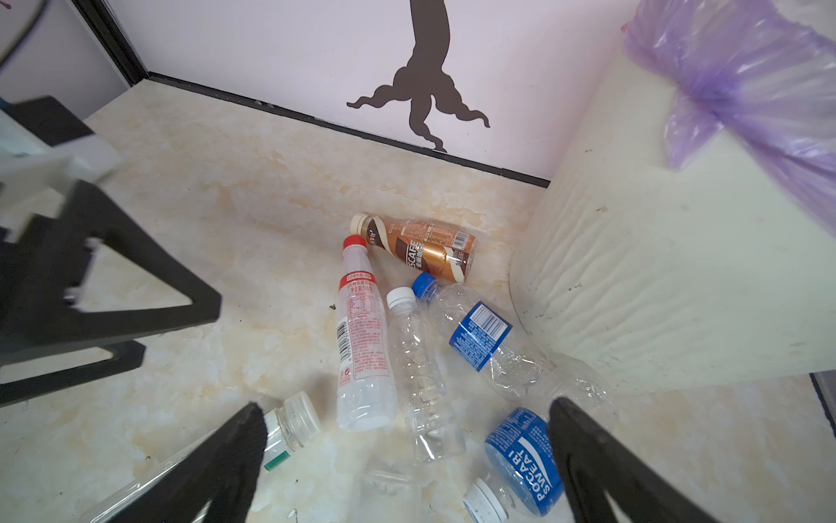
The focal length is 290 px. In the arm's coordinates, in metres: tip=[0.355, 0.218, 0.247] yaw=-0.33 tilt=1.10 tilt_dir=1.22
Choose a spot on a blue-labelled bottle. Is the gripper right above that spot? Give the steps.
Blue-labelled bottle: pixel (525, 462)
Going straight down, the gripper lands at: (393, 456)
Offset right in the picture ≈ 0.104 m
Offset up in the picture ≈ -0.008 m
Picture right, in the arm's axes = (cos(yaw), sin(yaw)) = (cos(-0.33), sin(-0.33)) = (0.946, -0.324)
Picture up, in the arm's axes = (-sin(yaw), cos(yaw)) = (0.324, 0.946)
Move = offset right × picture right + offset up × picture up = 0.104 × (0.946, -0.324) + (-0.008) × (0.324, 0.946) = (0.096, -0.041) m
Target = tip + move = (0.355, 0.218) + (0.096, -0.041) = (0.451, 0.177) m
Length of the move = √(0.096² + (-0.041)²) = 0.104 m
Lined up (within 0.02 m)? 0.104 ≥ 0.02, so no
